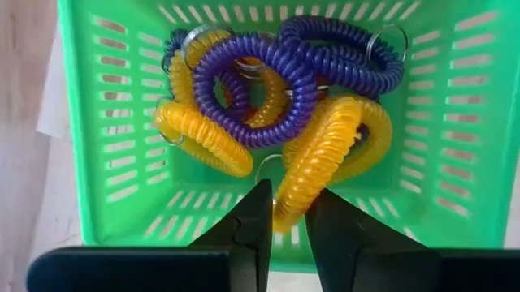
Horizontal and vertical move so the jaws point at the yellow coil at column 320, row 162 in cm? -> right: 1.0, up: 2.0
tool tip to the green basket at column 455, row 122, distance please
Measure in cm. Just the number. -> 7.2
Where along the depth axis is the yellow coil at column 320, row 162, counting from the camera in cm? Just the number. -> 9.0
